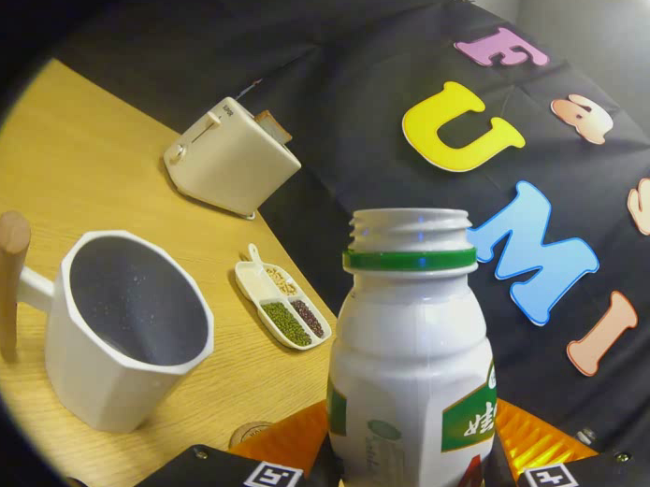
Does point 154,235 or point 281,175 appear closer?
point 154,235

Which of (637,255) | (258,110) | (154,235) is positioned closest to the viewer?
(154,235)

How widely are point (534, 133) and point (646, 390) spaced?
3.218 feet

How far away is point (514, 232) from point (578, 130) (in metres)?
0.429

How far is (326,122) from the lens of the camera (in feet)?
2.660

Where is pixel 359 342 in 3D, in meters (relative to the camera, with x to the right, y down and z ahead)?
(0.009, 0.032, 0.081)

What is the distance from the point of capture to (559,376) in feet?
1.770

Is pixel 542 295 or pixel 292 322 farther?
pixel 542 295

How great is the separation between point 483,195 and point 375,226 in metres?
0.694

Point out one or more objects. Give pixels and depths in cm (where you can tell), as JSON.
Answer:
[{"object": "cream toaster", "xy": [230, 157], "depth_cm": 43.8}, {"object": "white plastic bottle", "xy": [409, 377], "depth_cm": 7.0}, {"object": "wooden table", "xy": [83, 162]}, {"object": "white faceted cup", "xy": [125, 330]}, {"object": "small round disc", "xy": [247, 434]}, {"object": "orange ribbed coaster", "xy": [532, 442], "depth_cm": 6.5}]

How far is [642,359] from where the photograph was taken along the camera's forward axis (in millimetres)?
446

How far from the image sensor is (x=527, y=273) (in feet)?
1.996

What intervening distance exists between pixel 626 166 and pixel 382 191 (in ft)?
2.377

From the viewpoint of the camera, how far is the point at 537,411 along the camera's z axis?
1.777 ft

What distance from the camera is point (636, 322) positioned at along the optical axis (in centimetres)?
47.6

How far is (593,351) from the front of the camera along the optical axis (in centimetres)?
51.6

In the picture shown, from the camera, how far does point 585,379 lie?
1.670ft

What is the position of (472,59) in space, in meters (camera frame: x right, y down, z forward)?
(0.386, -0.682, 0.709)
